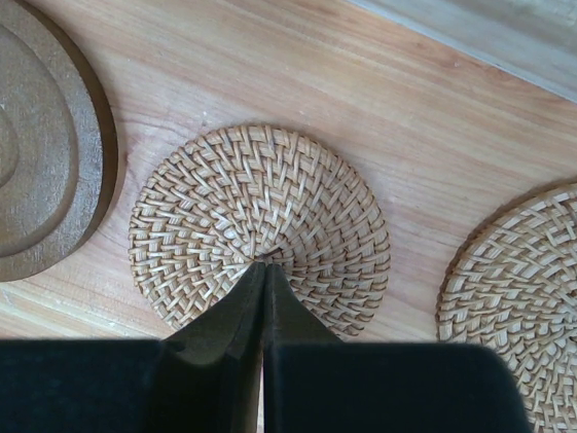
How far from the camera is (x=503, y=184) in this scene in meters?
0.143

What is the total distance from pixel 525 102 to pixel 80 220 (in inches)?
6.39

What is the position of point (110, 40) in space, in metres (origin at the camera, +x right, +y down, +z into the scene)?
(-0.062, -0.062, 0.139)

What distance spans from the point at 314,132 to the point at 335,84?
1.8 centimetres

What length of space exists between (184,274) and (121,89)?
71mm

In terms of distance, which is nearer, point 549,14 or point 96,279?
point 549,14

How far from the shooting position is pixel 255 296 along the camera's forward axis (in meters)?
0.108

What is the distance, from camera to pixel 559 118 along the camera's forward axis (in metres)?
0.136

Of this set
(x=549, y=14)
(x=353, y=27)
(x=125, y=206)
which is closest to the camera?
(x=549, y=14)

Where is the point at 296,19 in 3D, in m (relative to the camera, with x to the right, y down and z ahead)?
(0.003, -0.066, 0.134)

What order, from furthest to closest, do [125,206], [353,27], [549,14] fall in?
[125,206] → [353,27] → [549,14]

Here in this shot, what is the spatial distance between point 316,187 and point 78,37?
0.099 meters

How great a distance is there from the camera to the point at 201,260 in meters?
0.152

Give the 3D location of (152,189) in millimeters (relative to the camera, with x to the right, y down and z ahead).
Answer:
(-50, -10, 147)

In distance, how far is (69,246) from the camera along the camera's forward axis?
14.9 cm

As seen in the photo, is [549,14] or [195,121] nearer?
[549,14]

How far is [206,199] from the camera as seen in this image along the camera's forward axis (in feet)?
0.478

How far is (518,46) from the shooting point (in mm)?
106

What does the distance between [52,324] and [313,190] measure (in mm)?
128

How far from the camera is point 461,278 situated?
0.150 metres

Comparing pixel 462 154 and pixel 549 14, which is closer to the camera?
pixel 549 14

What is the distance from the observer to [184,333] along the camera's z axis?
8.3cm

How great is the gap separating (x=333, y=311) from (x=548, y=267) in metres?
0.080
